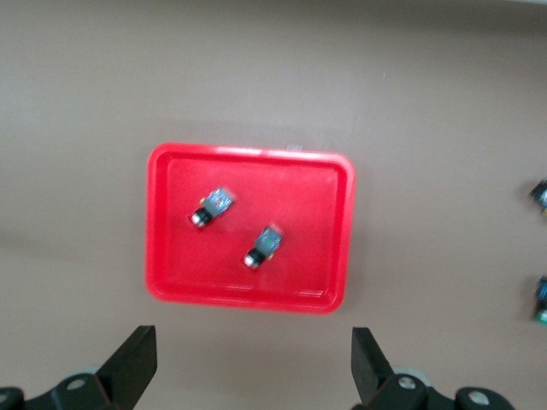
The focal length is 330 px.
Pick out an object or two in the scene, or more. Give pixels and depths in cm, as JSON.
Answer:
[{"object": "red tray", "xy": [172, 257], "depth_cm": 58.6}]

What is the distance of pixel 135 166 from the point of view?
57.2 cm

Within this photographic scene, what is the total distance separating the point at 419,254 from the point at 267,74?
0.40 meters

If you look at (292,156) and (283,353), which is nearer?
(292,156)

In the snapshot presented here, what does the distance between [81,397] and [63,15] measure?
651mm

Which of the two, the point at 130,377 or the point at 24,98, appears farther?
the point at 24,98

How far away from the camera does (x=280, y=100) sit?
552mm

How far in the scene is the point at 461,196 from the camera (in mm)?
560

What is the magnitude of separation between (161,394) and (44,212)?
401mm

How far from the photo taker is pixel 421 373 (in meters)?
0.60

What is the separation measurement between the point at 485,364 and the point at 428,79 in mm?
513

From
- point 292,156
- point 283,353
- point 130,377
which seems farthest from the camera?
point 283,353

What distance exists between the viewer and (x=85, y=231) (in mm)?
591

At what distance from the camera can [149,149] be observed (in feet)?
1.86

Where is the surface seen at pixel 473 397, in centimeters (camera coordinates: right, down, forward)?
(5.8, 5.6, 9.7)

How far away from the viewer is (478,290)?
58.2cm

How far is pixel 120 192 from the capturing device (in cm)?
57.9

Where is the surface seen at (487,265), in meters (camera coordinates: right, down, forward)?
(0.370, 0.099, 0.575)
